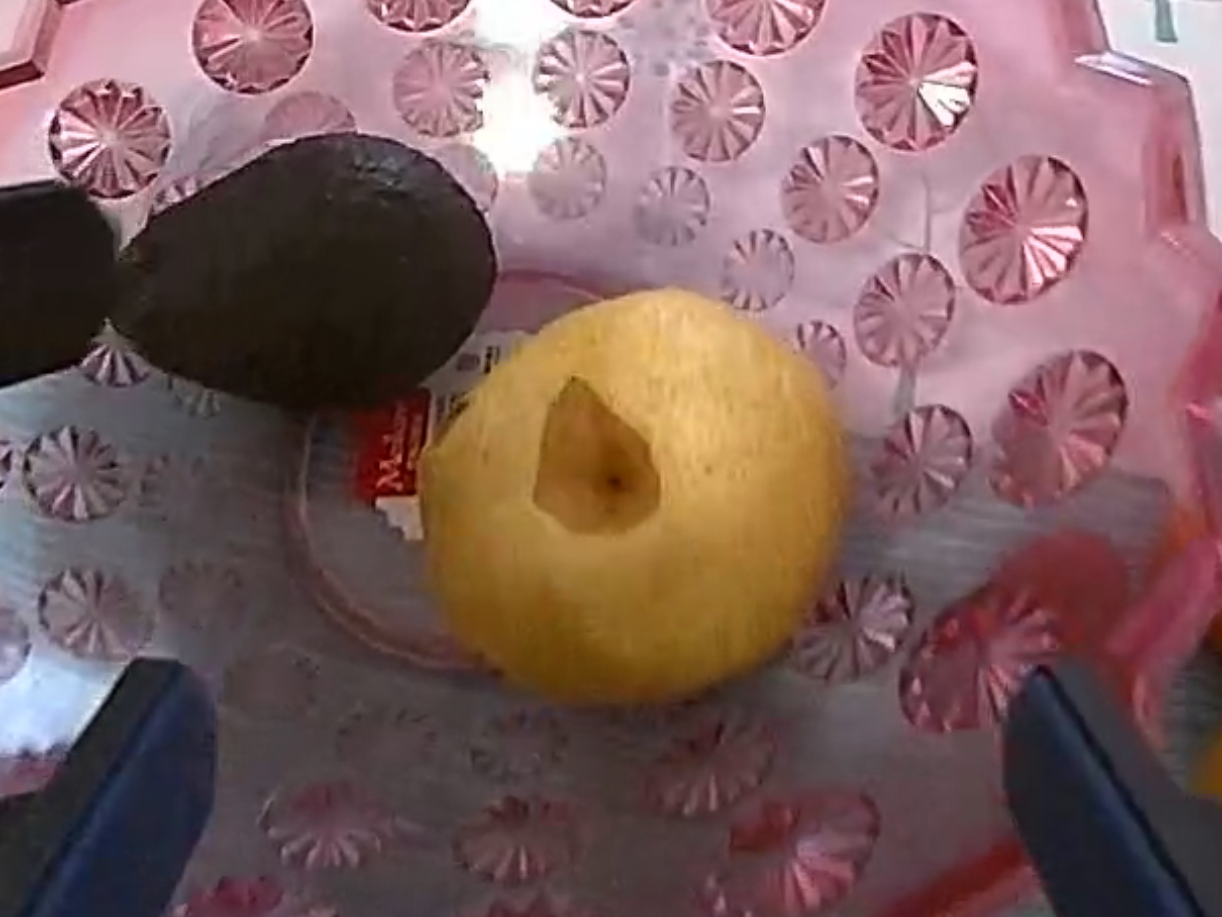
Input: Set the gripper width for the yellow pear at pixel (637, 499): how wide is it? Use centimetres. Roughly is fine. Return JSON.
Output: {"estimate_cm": 6}
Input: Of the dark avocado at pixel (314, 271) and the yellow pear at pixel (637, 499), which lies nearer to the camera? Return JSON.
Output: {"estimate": "yellow pear"}
